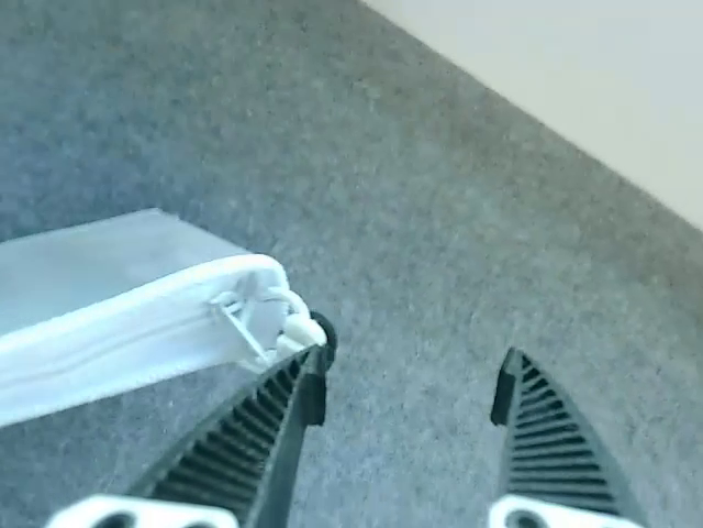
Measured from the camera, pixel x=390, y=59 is 45.6 cm away.
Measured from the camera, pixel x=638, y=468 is 37.5 cm away.
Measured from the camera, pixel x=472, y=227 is 40.9 cm away.
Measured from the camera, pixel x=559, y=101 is 47.2 cm away.
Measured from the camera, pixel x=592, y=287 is 42.9 cm away.
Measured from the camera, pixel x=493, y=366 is 36.5 cm away.
